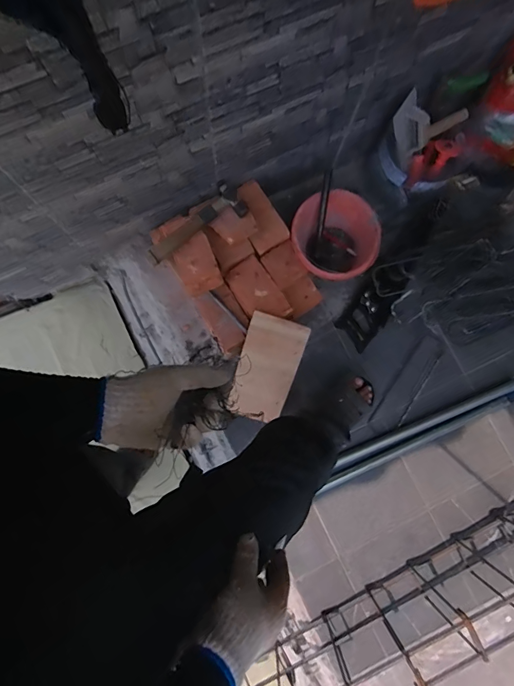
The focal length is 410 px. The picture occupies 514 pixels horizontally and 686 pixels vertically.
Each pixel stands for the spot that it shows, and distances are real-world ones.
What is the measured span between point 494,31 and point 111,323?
139.0 centimetres

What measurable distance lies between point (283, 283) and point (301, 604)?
93.9cm

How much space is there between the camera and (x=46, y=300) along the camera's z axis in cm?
144.6

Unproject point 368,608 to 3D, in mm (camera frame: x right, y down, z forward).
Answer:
(322, 766, 1176)

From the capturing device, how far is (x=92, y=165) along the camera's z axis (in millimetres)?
840

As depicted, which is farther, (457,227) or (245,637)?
(457,227)

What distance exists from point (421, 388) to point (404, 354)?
0.387 feet

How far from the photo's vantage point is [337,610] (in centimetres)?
118.0

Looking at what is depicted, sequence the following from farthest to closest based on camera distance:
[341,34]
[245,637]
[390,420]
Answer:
1. [390,420]
2. [341,34]
3. [245,637]

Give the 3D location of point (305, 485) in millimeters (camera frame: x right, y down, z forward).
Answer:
(84, 246, 702)

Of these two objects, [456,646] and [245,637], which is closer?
[245,637]

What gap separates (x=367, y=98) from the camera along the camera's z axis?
43.20 inches

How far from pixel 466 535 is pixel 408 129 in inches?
46.74

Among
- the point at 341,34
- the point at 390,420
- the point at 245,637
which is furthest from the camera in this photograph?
the point at 390,420

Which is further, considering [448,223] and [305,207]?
[448,223]

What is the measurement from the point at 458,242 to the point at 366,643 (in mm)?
1230

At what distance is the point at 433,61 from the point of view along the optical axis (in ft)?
3.472

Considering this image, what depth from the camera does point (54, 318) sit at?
4.553 feet

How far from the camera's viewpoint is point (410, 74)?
1069 millimetres

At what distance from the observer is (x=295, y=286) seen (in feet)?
3.928

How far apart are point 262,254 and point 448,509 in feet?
3.080

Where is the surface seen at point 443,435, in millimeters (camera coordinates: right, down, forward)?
(572, 284, 1245)

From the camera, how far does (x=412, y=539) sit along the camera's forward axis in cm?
121.6
